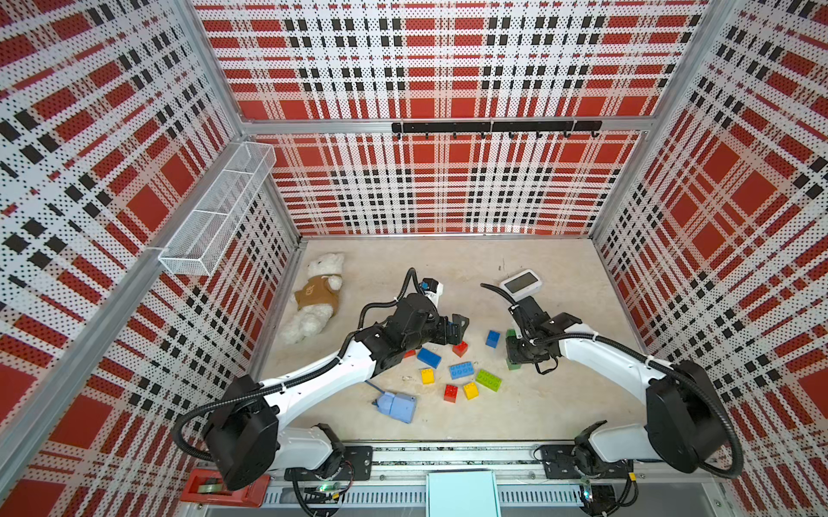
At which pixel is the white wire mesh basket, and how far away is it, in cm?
(195, 249), 69.4 cm
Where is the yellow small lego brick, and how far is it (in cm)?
(470, 390), 84.8 cm
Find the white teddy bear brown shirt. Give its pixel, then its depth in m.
(316, 303), 0.948 m
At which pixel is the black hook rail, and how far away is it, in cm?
(566, 128), 91.3 cm
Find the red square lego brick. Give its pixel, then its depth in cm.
(451, 393), 81.9 cm
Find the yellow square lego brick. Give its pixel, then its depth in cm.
(428, 375), 86.7 cm
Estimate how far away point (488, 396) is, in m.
0.856
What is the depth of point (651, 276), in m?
0.965
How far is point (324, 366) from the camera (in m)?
0.501
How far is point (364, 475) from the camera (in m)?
0.731
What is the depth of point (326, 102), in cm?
87.8
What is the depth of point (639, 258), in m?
1.020
